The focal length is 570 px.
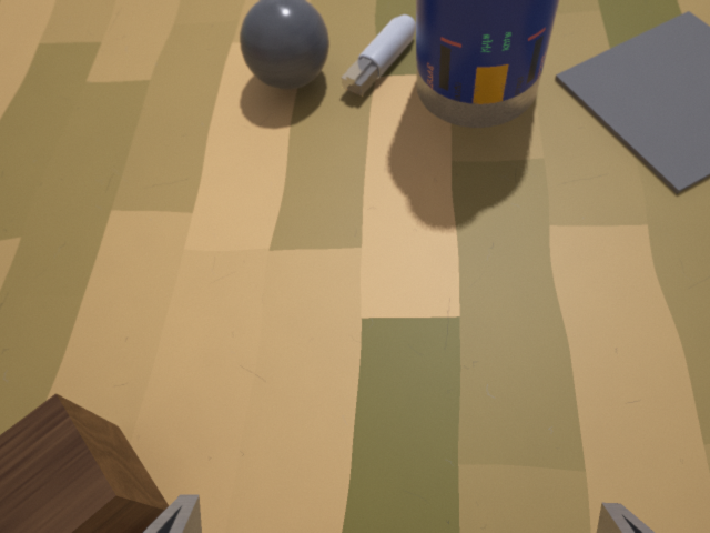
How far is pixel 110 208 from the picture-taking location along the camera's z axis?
0.857 feet

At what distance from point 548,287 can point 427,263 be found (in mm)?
48

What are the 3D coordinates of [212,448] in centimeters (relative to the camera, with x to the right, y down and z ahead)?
(-5.1, 6.5, 20.3)

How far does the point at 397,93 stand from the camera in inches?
10.96

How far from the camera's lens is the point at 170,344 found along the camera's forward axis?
0.224 m

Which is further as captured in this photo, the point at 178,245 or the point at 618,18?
the point at 618,18

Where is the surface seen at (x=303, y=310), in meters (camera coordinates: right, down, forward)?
(-0.021, 0.017, 0.226)

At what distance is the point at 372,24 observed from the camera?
305 mm

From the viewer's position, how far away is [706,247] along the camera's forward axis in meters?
0.222

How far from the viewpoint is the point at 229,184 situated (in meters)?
0.261

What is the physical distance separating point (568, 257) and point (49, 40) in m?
0.306

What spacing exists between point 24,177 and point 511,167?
0.759 feet

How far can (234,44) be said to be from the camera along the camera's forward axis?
0.308 meters

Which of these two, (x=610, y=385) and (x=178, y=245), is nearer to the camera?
(x=610, y=385)

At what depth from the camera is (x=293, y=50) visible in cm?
25.5

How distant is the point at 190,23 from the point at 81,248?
14.9cm
